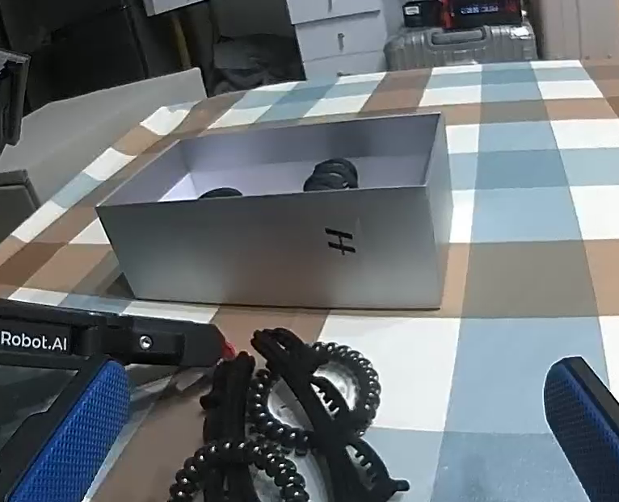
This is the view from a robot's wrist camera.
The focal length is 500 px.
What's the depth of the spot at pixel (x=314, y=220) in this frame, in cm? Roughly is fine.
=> 22
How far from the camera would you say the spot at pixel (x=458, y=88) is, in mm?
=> 509
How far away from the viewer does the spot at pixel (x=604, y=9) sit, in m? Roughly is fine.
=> 1.27
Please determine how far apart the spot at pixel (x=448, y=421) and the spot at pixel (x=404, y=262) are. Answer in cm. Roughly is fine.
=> 7
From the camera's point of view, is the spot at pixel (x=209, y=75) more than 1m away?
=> Yes.
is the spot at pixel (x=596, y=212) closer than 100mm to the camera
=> No.
